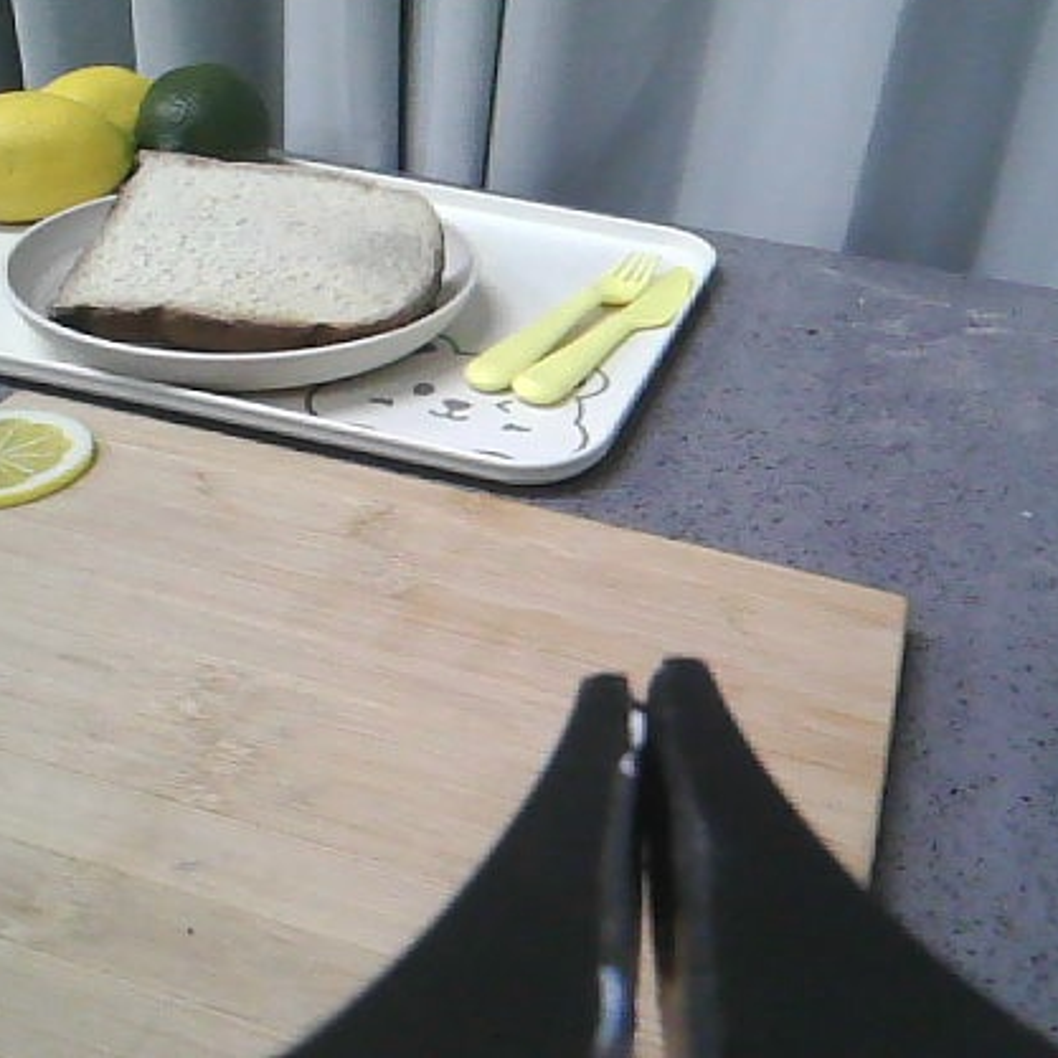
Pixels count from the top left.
> Can you estimate how wide the bread at column 216, row 257 actually is, in cm? Roughly is fine. Leave out the unit.
14
> What's the straight distance from the bread at column 216, row 257 over to the shallow round white plate at column 41, row 260, in cm? Roughly is fine. Leave out the unit.
10
